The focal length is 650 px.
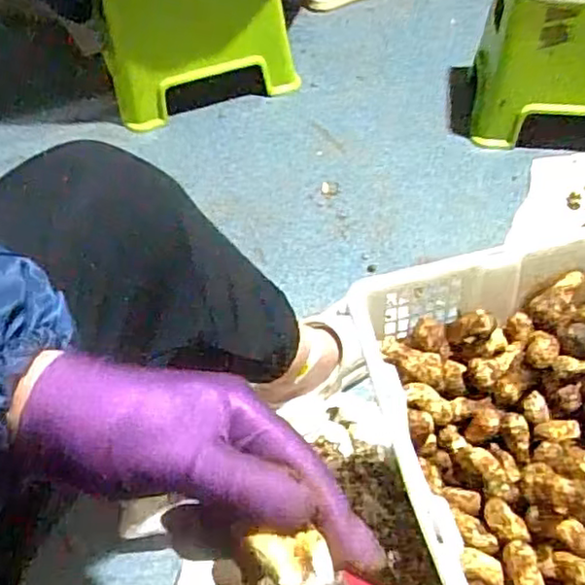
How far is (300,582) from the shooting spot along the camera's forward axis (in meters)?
0.250

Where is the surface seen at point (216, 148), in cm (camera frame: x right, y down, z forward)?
(-14.3, -27.3, 123.0)

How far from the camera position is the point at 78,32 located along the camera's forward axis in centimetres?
133.2

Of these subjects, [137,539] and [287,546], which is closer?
[287,546]

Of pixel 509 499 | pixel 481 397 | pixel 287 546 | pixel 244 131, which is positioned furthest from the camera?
pixel 244 131

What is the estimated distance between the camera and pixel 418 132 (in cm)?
124.0

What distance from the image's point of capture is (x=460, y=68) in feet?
4.414

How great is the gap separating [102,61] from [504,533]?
45.87 inches

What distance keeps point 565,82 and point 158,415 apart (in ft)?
3.467

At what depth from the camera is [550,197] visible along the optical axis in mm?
1082

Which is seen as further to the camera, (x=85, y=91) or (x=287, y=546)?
(x=85, y=91)

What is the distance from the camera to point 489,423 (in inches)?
23.47

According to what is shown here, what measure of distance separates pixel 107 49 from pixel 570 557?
1214mm

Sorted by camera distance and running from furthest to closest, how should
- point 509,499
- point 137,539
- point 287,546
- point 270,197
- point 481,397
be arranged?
point 270,197 > point 137,539 > point 481,397 > point 509,499 > point 287,546

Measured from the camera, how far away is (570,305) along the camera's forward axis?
2.117 feet

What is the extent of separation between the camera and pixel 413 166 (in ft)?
3.862

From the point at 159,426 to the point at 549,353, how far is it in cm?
43.0

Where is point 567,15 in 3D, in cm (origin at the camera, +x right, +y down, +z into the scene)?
(43.9, -44.4, 101.5)

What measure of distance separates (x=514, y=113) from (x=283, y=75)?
470 millimetres

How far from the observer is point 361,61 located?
1374mm

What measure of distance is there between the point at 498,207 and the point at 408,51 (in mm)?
519

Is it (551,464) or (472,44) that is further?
(472,44)

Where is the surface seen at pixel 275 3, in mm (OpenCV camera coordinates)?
(-31, -539, 1204)
